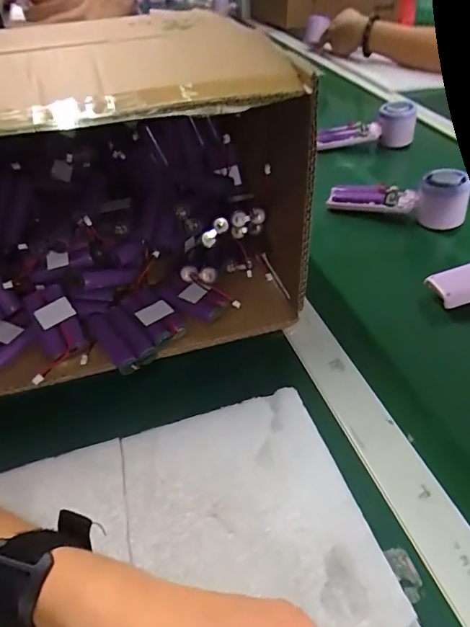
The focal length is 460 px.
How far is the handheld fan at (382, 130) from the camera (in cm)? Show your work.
Edge pixels: (317, 132), (415, 129)
True size ≈ 15.9 cm
Apparent size = √((415 - 317)² + (132 - 129)²) = 98 px
Depth = focal length · true size / apparent size = 460 · 15.9 / 98 = 74.6 cm
